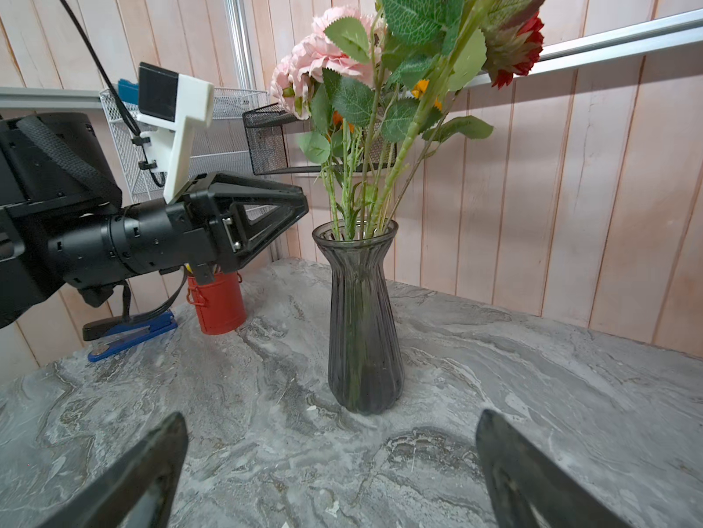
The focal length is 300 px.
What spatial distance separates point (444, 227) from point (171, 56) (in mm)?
711

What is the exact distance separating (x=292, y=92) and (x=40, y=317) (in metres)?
0.649

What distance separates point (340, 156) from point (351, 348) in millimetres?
211

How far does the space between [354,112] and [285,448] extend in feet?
1.150

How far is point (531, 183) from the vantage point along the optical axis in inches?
19.59

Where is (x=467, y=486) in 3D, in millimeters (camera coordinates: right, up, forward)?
(111, -202, 296)

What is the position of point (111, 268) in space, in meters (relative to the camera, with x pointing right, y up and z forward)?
(-0.199, -0.004, 0.232)

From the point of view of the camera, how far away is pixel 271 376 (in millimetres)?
452

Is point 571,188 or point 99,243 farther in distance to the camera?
point 571,188

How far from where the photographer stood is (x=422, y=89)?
0.809 feet

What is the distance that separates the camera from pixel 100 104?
0.548 meters

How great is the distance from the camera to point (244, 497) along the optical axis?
297 mm

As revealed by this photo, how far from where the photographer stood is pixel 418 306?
23.74 inches

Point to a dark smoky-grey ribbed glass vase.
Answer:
[364, 320]

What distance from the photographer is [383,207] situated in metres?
0.347

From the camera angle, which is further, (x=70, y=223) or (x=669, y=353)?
(x=669, y=353)

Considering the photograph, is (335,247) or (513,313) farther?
(513,313)

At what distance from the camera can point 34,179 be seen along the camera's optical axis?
0.188m
